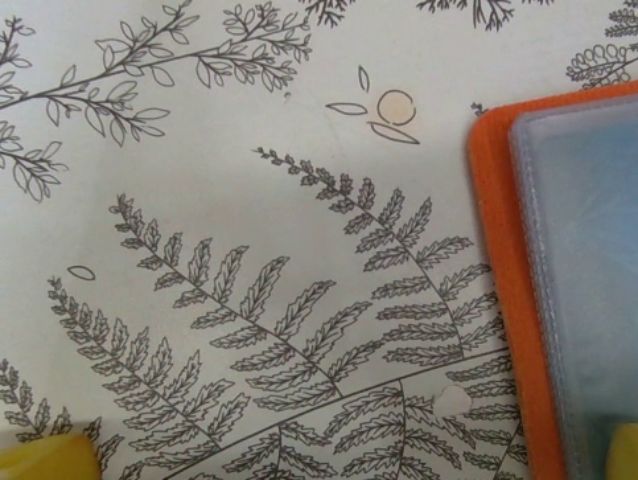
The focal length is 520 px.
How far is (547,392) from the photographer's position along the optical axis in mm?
92

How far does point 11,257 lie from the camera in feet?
0.325

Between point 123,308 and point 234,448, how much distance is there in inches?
1.33

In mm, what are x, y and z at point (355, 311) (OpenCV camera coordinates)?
(7, 14, 98)

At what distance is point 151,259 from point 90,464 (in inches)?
1.53

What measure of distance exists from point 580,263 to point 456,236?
0.023 metres

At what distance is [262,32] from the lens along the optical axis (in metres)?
0.103

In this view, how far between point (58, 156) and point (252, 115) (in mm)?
38

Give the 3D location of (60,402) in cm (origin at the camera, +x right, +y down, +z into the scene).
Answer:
(-4.9, 3.1, 9.7)

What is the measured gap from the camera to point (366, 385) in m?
0.097

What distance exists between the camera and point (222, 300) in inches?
3.88

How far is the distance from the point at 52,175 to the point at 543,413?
0.338ft

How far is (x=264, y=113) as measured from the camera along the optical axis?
102 mm

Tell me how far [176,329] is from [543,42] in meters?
0.092

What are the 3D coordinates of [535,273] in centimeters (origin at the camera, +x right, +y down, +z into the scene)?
(4.0, 0.6, 9.3)

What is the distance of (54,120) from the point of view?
0.102 m

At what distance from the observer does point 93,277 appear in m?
0.099

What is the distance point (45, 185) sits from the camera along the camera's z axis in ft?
0.329
